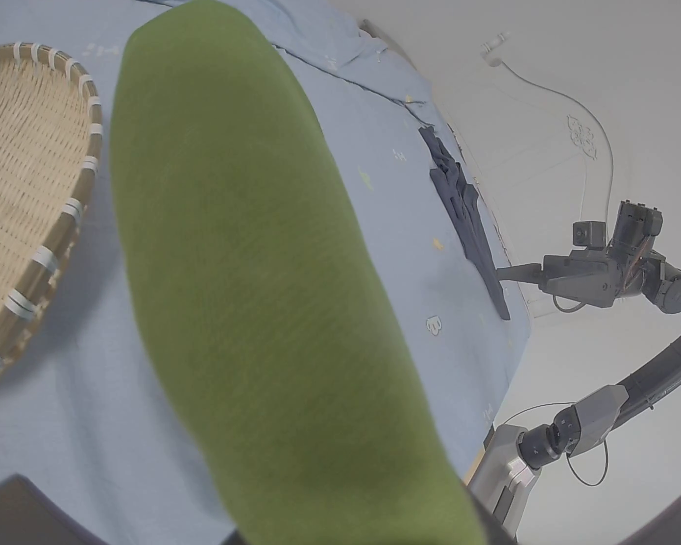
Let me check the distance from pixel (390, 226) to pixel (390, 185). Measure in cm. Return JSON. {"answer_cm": 11.0}
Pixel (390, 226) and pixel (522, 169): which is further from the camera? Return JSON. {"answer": "pixel (522, 169)"}
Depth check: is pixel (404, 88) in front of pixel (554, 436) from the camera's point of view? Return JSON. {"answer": false}
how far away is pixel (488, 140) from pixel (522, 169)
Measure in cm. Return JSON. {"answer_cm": 23.1}
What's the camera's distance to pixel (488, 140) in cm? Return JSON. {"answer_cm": 104.0}
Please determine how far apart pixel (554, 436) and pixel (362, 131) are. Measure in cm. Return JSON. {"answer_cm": 75.3}
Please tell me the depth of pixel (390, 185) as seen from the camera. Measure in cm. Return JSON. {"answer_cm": 49.4}
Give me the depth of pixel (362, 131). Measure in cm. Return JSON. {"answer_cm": 50.6}
